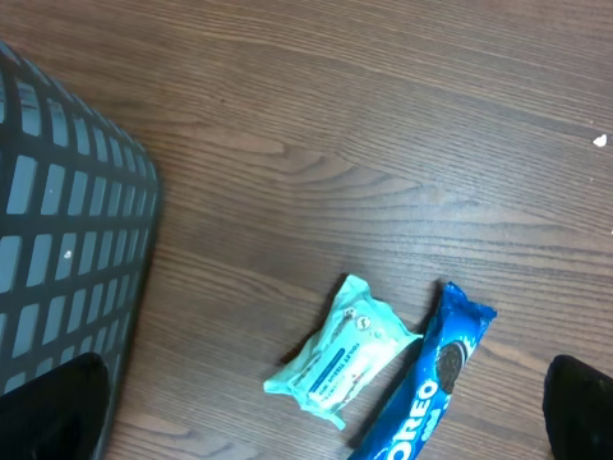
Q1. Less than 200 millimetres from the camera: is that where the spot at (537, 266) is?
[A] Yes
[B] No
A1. [B] No

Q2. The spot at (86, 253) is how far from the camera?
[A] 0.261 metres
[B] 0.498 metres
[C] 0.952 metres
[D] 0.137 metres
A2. [A] 0.261 metres

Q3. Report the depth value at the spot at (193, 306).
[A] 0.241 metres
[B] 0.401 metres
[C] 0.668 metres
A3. [B] 0.401 metres

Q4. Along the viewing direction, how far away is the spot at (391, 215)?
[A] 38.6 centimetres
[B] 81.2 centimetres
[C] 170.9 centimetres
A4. [A] 38.6 centimetres

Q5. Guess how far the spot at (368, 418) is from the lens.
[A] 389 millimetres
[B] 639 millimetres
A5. [A] 389 millimetres

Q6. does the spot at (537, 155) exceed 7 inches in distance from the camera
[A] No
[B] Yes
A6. [B] Yes

